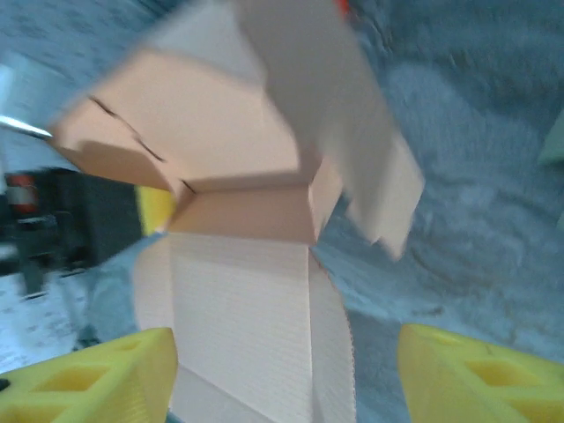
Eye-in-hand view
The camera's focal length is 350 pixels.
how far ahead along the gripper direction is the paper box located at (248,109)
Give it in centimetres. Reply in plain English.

I'd say 8.7cm.

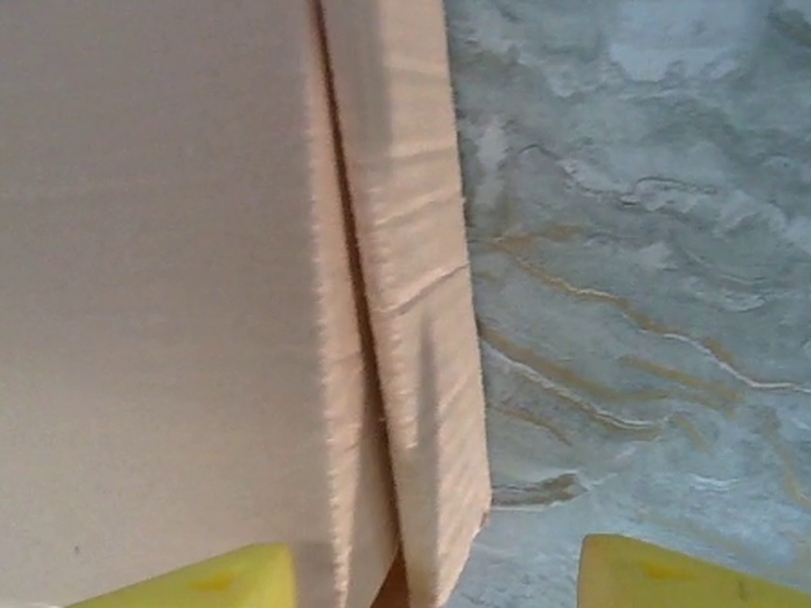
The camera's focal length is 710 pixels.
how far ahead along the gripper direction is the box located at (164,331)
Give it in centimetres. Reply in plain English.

I'd say 3.0cm.

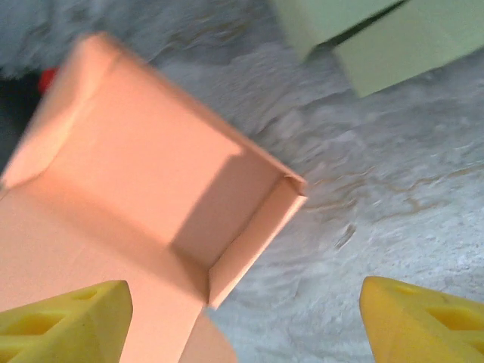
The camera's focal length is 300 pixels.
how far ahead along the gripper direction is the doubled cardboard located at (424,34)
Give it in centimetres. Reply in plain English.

I'd say 9.2cm.

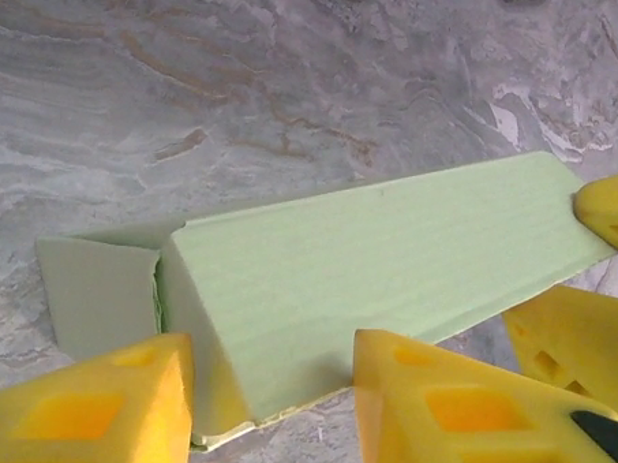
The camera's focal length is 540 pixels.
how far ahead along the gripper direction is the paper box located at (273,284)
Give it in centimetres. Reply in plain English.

I'd say 1.4cm.

